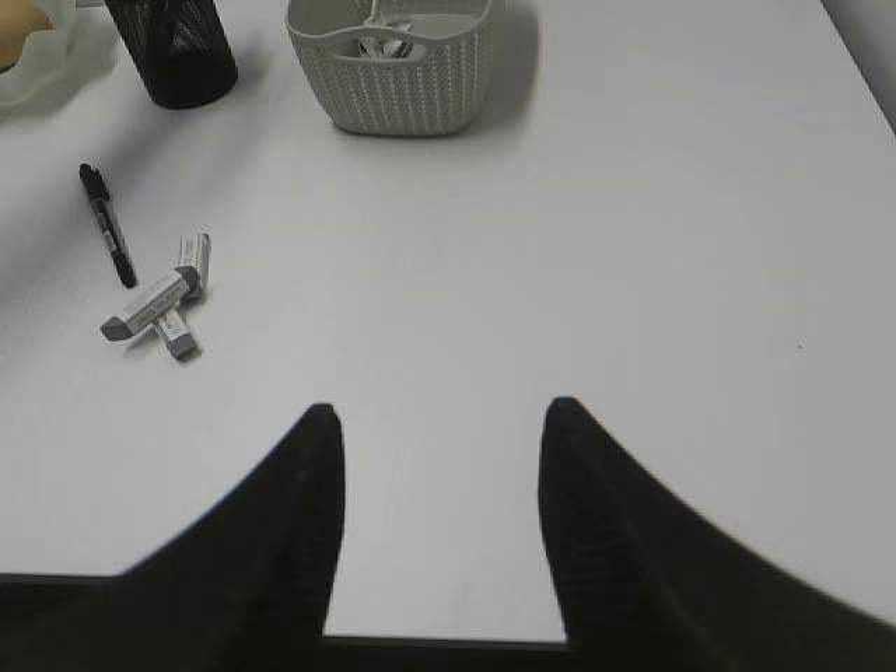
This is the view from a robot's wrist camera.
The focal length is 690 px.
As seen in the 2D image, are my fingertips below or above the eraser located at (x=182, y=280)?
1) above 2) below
2)
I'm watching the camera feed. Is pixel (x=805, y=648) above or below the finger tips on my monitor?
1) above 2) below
2)
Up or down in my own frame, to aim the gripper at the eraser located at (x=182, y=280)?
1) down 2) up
1)
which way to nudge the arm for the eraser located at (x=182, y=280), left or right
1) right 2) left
2)
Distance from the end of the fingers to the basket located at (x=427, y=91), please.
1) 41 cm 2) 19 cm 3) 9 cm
1)
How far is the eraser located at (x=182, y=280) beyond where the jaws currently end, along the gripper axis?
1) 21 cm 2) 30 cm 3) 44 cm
2)
